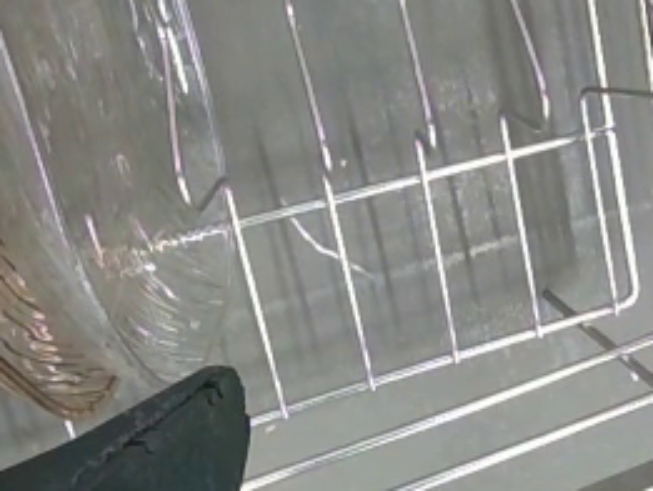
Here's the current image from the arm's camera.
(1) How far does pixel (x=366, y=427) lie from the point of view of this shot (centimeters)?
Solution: Around 35 centimeters.
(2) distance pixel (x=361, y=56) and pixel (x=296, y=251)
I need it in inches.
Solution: 3 inches
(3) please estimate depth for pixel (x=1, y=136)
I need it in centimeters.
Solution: Roughly 17 centimeters from the viewpoint.
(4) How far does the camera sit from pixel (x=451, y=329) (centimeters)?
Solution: Around 35 centimeters.
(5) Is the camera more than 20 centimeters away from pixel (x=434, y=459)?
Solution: Yes.
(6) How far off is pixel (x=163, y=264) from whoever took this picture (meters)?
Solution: I'd estimate 0.31 meters.
